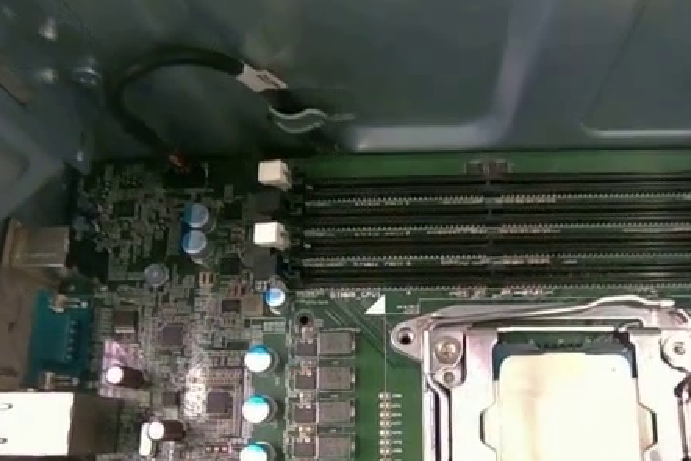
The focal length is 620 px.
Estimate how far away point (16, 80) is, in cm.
14.0
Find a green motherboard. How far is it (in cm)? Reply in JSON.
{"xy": [354, 418], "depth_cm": 18.7}
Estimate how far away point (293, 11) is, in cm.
14.7
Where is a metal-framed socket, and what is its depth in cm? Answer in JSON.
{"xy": [446, 371], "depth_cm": 18.7}
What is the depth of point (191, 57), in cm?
15.7
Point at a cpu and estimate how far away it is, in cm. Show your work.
Position in the image: (571, 427)
Edges: (485, 430), (638, 430)
Span in the image = 638 − 485 = 153 px
True span ≈ 4.4 cm
Depth = focal length × true span / span in the image = 620 × 4.4 / 153 = 17.8 cm
